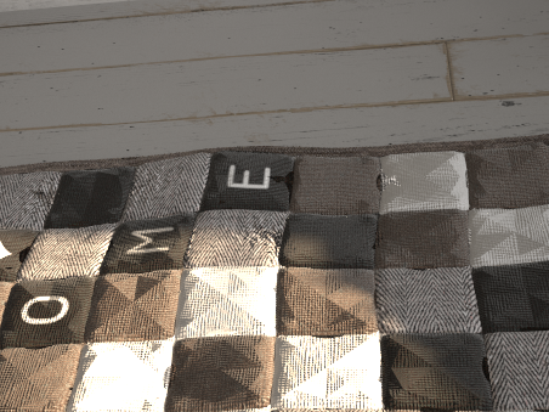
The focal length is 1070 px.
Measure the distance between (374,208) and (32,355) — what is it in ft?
1.43

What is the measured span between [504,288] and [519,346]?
3.4 inches

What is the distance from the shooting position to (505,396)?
1041 mm

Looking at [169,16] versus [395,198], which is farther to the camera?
[169,16]

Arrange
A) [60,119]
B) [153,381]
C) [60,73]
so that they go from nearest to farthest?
[153,381], [60,119], [60,73]

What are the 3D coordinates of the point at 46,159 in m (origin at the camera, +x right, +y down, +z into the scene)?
(-0.32, -0.06, 1.48)

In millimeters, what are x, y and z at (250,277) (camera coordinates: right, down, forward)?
(-27, 80, 1208)

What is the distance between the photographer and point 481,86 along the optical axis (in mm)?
1495

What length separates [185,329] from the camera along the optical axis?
1.16 m

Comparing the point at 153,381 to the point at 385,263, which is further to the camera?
the point at 385,263

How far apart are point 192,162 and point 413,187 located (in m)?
0.29

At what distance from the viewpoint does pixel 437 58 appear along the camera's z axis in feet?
5.14

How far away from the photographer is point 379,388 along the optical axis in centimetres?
107

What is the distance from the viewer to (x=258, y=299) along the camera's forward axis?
1182mm

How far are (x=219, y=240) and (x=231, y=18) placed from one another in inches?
23.0

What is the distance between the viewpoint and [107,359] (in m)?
1.14

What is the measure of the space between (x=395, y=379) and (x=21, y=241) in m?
0.51

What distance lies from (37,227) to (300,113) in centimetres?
40

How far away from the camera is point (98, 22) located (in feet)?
5.85

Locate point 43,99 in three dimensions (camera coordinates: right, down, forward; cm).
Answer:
(-35, -16, 162)

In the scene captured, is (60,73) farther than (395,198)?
Yes

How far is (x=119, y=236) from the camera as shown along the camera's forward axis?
1.30 metres

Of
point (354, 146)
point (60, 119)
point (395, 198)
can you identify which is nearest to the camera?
point (395, 198)
